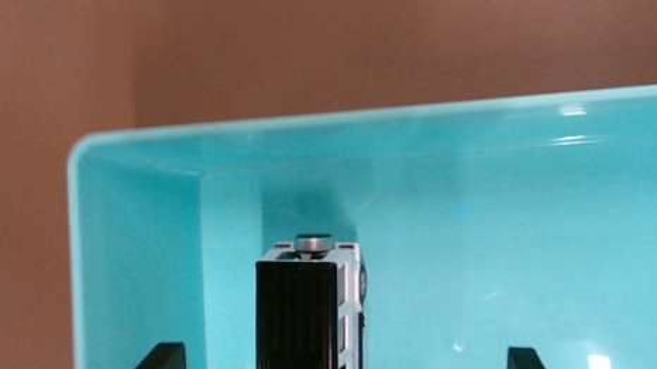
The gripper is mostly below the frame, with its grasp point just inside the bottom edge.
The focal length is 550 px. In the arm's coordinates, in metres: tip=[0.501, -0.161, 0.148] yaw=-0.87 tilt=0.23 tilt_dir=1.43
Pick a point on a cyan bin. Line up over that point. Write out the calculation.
Cyan bin: at (639, 234)
Where the gripper would land: (407, 277)
Offset right in the image ≈ 0.128 m
Offset up in the image ≈ 0.025 m
Image right, in the arm's axes = (cos(yaw), sin(yaw)) = (cos(-0.87), sin(-0.87)) = (0.645, -0.764)
Image up, in the arm's axes = (-sin(yaw), cos(yaw)) = (0.764, 0.645)
Move = offset right · image right + offset up · image up = 0.128 · (0.645, -0.764) + 0.025 · (0.764, 0.645) = (0.102, -0.082) m
Goal = tip + move = (0.501, -0.161) + (0.102, -0.082) = (0.603, -0.243) m
Length of the move = √(0.102² + (-0.082)²) = 0.131 m
Lined up before the move (within 0.02 m)? 0.131 ≥ 0.02, so no
